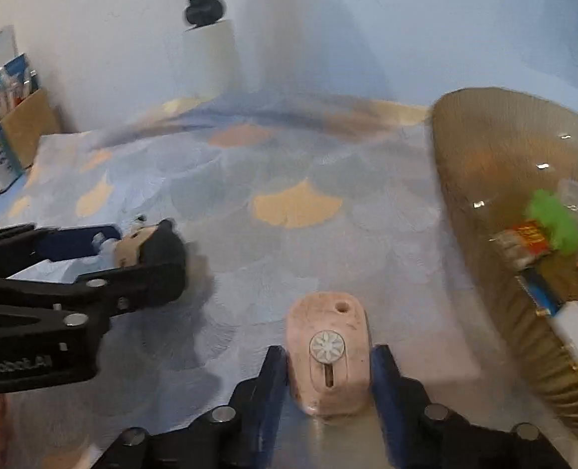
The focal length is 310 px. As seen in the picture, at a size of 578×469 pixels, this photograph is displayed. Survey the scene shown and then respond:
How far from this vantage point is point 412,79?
277mm

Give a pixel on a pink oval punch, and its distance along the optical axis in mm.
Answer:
[327, 352], 111 mm

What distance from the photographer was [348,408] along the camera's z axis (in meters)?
0.10

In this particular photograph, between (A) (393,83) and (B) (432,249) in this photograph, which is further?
(A) (393,83)

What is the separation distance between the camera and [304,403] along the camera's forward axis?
10.2 cm

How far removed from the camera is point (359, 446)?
8.9 centimetres

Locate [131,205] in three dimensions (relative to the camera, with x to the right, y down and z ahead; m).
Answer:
(-0.118, -0.025, 0.209)

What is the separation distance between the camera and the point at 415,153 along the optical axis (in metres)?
0.22

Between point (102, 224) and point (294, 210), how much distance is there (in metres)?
0.15

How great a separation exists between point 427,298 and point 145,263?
131mm

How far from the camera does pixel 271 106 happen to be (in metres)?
0.24

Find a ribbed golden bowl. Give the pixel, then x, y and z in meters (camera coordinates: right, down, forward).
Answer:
(496, 158), at (0.129, -0.053, 0.159)

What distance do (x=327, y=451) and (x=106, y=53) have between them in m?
0.49

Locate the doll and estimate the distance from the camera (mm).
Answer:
(147, 243), 133 mm

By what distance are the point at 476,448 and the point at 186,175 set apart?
0.729ft

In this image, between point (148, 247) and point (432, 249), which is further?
point (432, 249)

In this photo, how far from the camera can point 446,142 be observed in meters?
0.12

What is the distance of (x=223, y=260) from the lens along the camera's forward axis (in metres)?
0.17

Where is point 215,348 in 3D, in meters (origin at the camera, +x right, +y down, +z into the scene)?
(-0.034, 0.050, 0.128)
